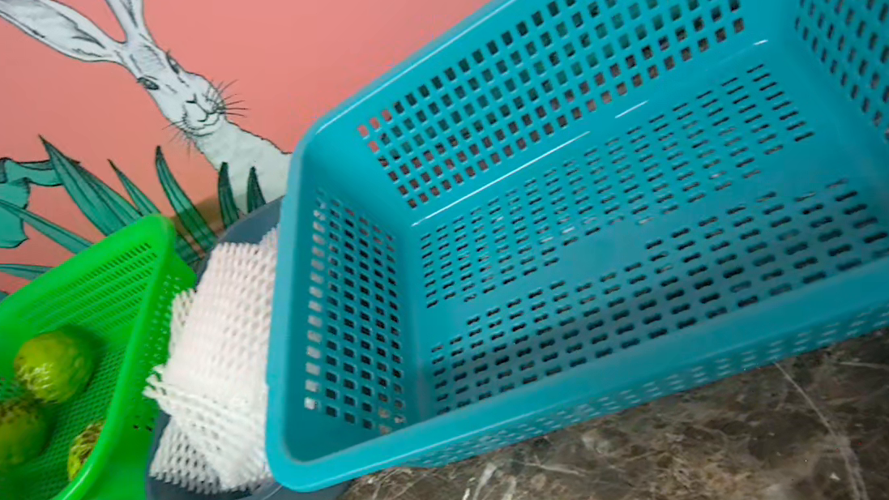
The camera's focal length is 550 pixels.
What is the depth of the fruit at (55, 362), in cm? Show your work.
Physical size ≈ 7.3 cm
Opposite edges: (32, 339), (82, 388)
Size in pixels = sqrt((82 - 32)^2 + (388 - 339)^2) = 70 px
Distance from the camera = focal length * physical size / size in pixels = 550 * 7.3 / 70 = 57.4 cm
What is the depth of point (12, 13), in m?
0.447
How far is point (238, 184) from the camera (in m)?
0.581
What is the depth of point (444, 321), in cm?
38.7
